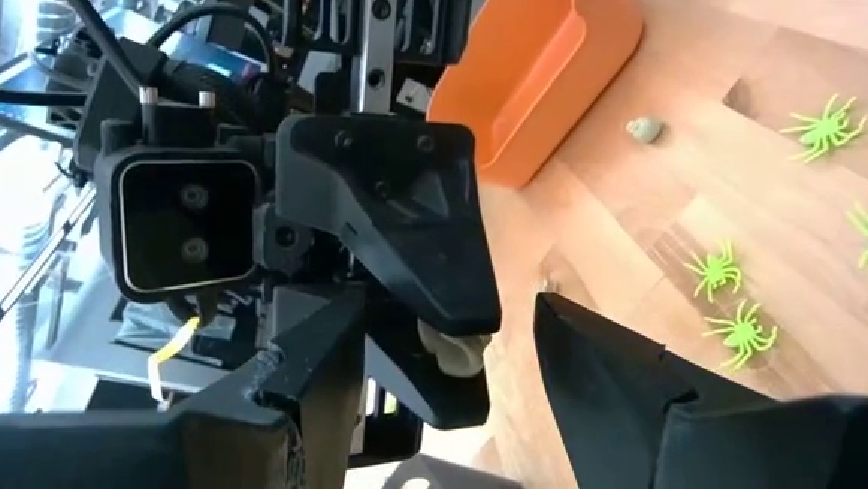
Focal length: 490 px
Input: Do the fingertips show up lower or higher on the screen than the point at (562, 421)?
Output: higher
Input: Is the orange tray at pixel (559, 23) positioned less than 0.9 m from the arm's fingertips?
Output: yes
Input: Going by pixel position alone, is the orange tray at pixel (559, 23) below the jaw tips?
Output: no
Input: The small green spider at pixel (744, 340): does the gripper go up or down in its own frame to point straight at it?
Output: down
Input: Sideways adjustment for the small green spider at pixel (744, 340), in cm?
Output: right 15.1 cm
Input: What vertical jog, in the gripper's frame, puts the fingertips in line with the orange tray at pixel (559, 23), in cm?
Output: up 7.9 cm
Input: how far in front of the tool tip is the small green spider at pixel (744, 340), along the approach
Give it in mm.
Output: 103 mm
